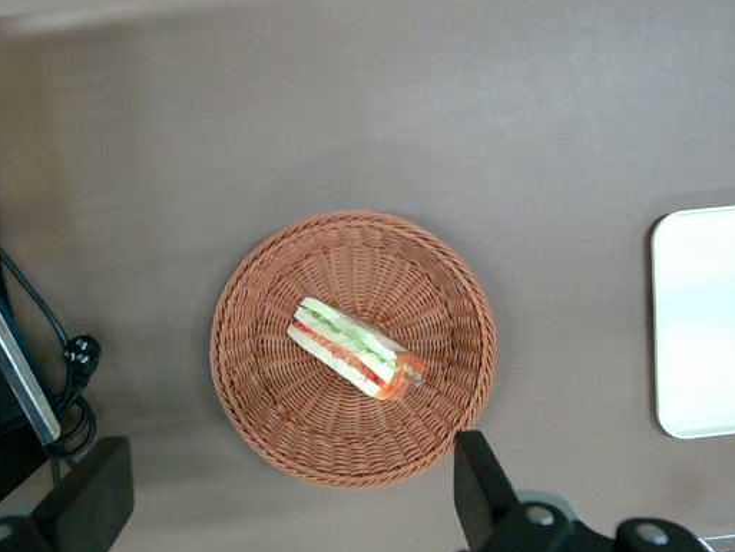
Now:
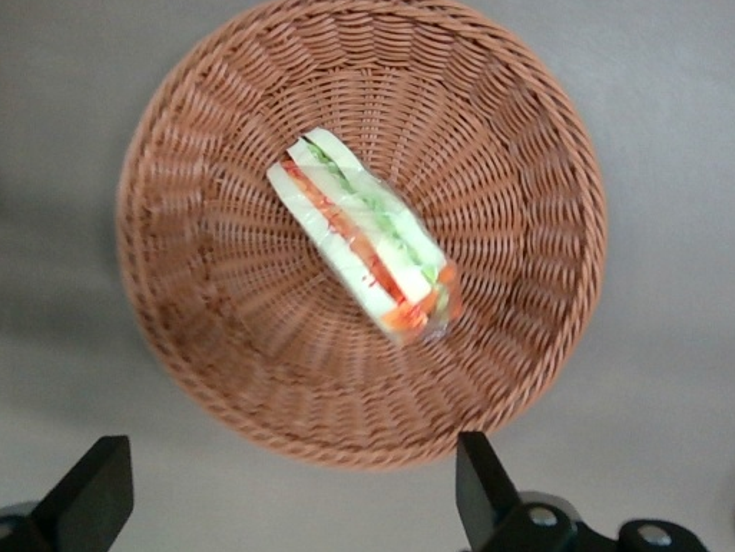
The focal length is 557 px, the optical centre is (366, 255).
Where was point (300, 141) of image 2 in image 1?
[299, 308]
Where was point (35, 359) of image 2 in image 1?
[190, 491]
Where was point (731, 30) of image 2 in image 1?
[510, 151]
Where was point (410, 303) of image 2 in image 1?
[386, 382]
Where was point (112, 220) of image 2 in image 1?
[213, 393]
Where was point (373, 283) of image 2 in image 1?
[365, 379]
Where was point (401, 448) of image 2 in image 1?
[424, 456]
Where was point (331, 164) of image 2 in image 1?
[321, 317]
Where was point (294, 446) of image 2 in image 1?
[363, 480]
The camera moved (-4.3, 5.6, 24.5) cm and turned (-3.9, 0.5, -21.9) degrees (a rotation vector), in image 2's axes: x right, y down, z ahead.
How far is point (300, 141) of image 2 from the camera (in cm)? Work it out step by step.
Same point in image 1: (299, 308)
Lens distortion: small
Corrected for the turn = (299, 308) rotated by (3.9, -0.5, 21.9) degrees = (287, 241)
Shift in y = 241 − 141 = 100 px
Pixels from centre = 241 − 255 = -14 px
Depth = (focal length × move down − pixels from centre × move ahead) ÷ shift = (557 × 5.6 − (-14) × 24.5) ÷ 100 = (3119.2 − (-343)) ÷ 100 = 3462.2 ÷ 100 = 34.6 cm
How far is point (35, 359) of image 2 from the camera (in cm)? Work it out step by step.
Same point in image 1: (190, 491)
Lens distortion: small
Corrected for the turn = (190, 491) rotated by (3.9, -0.5, 21.9) degrees = (122, 368)
Shift in x = 122 − 35 = 87 px
Pixels from centre = 122 − 366 = -244 px
Depth = (focal length × move right − pixels from centre × move ahead) ÷ shift = (557 × (-4.3) − (-244) × 24.5) ÷ 87 = (-2395.1 − (-5978)) ÷ 87 = 3582.9 ÷ 87 = 41.2 cm
